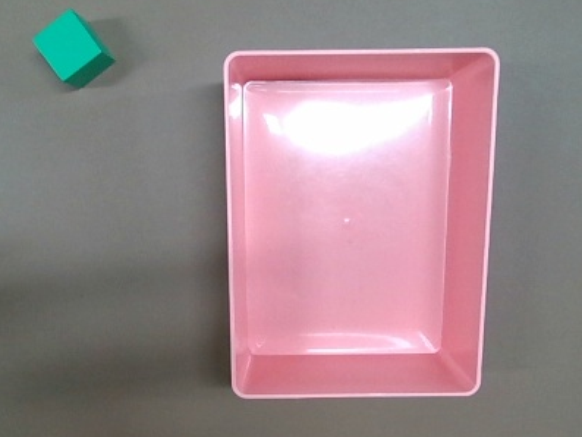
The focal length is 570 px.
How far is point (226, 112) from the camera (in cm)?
50.2
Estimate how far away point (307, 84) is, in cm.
58.8
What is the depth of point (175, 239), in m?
0.624
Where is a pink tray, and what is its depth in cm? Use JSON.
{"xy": [362, 148], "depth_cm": 60.1}
